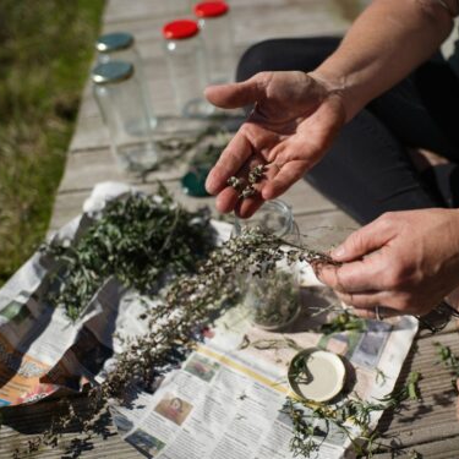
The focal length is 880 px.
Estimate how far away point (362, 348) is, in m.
1.00
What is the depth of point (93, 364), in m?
1.00
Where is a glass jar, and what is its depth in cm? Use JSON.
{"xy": [124, 115], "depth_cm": 137.0}
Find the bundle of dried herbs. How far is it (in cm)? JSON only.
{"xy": [130, 249], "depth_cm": 107.6}
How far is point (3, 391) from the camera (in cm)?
97.9
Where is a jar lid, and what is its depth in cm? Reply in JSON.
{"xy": [317, 375], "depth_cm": 97.1}
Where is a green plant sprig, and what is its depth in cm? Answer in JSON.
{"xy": [452, 362], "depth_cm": 98.7}
